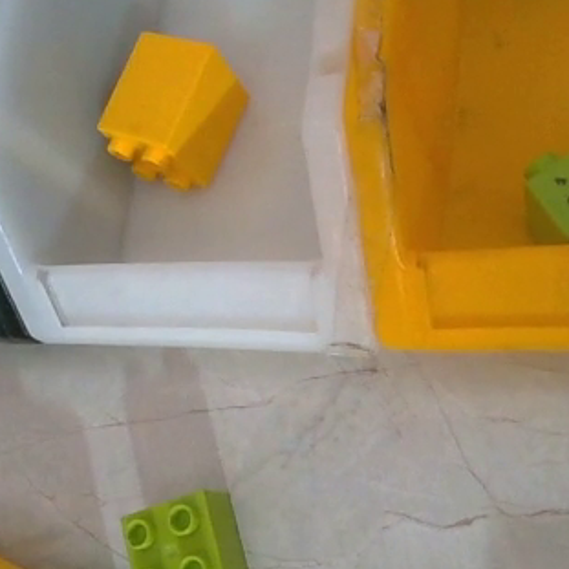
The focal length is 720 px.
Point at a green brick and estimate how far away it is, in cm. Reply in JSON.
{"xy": [183, 542], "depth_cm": 22.3}
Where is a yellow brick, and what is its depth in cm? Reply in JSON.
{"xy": [174, 108], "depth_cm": 23.9}
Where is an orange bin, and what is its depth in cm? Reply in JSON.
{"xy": [489, 59], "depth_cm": 22.7}
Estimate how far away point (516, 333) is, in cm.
17.8
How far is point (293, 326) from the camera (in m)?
0.204
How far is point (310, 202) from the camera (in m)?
0.248
